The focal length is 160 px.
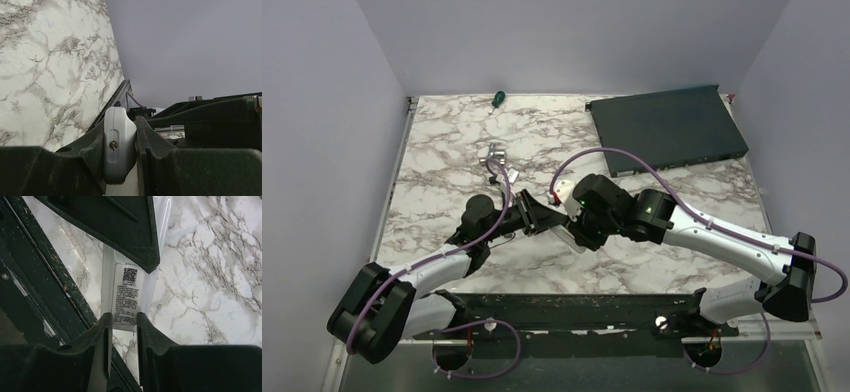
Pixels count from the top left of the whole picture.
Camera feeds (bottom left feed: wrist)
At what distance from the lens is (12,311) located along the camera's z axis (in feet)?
1.04

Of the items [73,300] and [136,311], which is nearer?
[136,311]

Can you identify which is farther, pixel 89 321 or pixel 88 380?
pixel 89 321

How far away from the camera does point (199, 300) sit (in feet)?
1.06

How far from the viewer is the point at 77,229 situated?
0.29m

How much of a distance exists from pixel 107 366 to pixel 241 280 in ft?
1.06

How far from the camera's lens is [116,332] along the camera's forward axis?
33.6 cm

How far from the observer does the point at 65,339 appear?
0.34 m

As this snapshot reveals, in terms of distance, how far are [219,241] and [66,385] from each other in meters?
0.34

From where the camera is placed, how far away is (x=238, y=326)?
33.8cm

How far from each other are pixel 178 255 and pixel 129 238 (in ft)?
0.72

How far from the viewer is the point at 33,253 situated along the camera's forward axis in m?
0.30

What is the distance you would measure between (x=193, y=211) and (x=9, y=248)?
0.34 metres

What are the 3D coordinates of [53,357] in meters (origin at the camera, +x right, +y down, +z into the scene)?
(-0.020, 0.016, 0.040)

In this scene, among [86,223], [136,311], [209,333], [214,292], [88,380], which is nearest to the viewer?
[88,380]

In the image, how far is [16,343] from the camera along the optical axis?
332mm

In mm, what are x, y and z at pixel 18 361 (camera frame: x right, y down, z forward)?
(-23, 13, 31)
